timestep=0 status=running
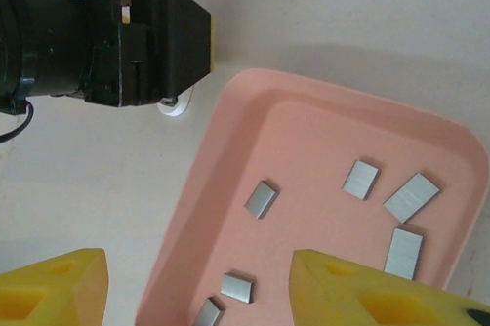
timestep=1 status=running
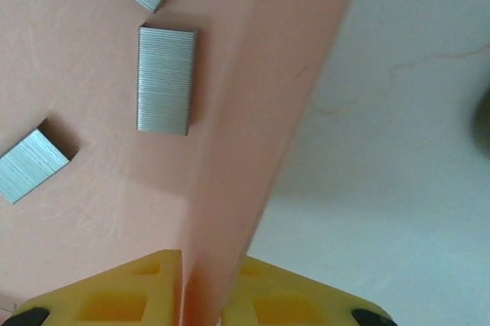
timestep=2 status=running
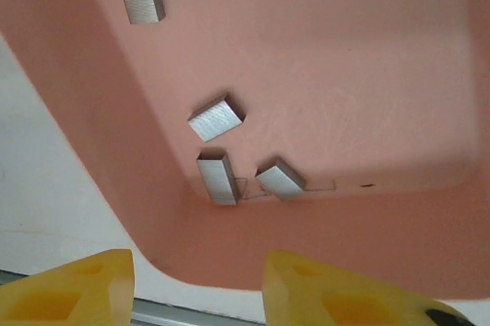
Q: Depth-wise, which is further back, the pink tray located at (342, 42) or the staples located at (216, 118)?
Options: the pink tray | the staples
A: the staples
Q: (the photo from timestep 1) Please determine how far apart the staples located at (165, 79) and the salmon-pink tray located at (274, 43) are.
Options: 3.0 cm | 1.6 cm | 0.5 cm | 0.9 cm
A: 3.0 cm
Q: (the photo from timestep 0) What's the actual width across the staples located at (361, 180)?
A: 1.2 cm
